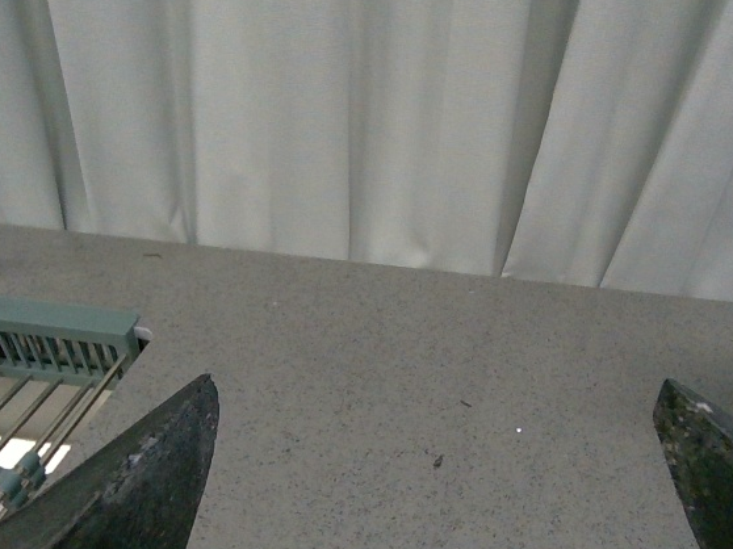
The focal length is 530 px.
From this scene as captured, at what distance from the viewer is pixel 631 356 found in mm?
547

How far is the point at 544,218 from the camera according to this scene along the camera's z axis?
0.628 meters

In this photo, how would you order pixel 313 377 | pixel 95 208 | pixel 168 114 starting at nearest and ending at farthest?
1. pixel 313 377
2. pixel 168 114
3. pixel 95 208

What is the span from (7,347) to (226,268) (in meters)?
0.242

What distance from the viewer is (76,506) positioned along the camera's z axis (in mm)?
65

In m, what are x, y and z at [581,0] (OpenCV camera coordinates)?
(0.206, -0.262, 0.503)

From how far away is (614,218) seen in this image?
2.054 feet

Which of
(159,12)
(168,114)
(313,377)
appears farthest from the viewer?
(168,114)

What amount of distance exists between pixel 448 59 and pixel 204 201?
0.347 metres

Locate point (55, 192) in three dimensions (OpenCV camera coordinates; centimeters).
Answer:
(-41.0, -10.8, 70.7)

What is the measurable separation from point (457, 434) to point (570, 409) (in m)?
0.116

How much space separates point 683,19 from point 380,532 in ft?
1.812

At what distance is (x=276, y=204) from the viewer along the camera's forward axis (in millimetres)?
669

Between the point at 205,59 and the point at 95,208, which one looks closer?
the point at 205,59

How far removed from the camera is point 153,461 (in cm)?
7.5

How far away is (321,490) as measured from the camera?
0.391 m

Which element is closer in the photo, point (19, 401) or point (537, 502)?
point (537, 502)

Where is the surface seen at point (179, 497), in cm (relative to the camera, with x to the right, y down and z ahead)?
(-3.0, 3.6, 8.4)

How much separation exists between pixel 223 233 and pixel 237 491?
1.297 feet

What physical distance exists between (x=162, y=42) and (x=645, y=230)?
23.45 inches

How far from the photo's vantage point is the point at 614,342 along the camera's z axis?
1.856ft

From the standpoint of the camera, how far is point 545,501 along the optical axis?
1.278ft
